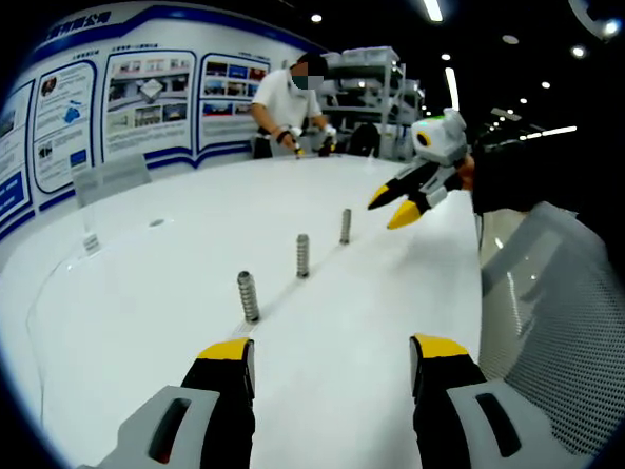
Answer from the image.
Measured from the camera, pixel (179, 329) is 7.4 inches away.
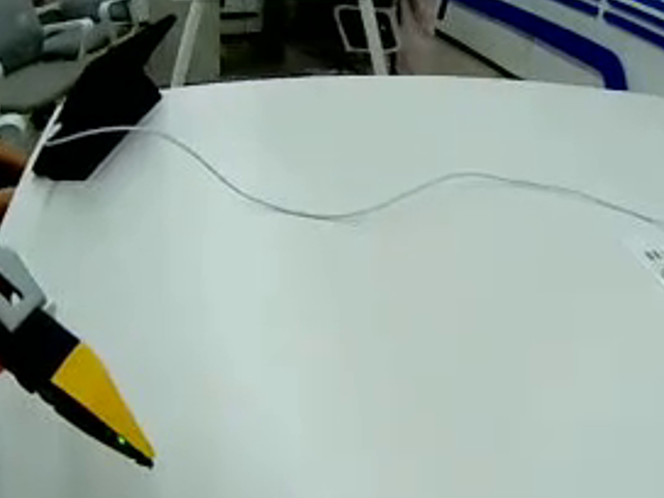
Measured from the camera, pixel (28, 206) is 17.2 inches away.
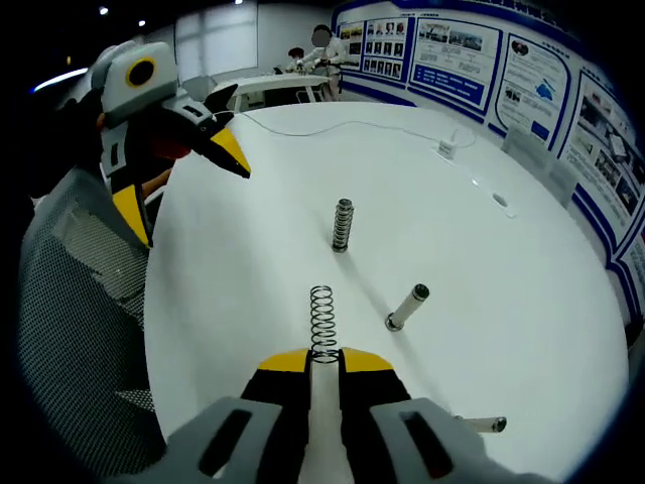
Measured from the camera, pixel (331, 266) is 8.0 inches away.
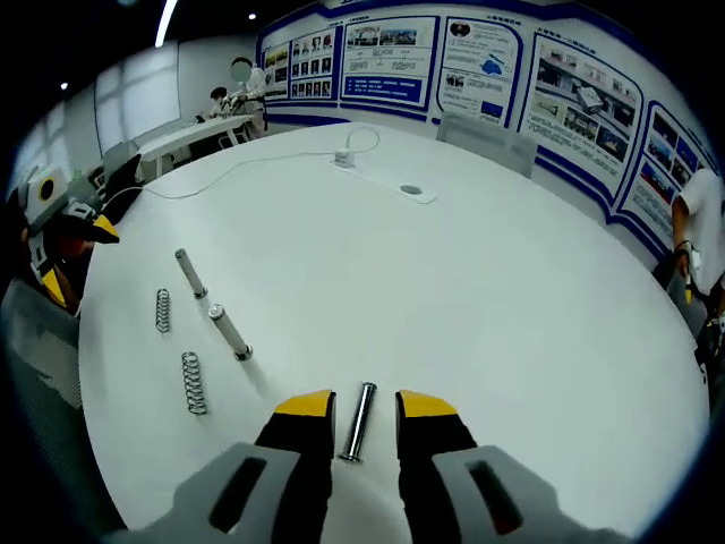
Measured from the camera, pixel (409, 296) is 9.1 inches away.
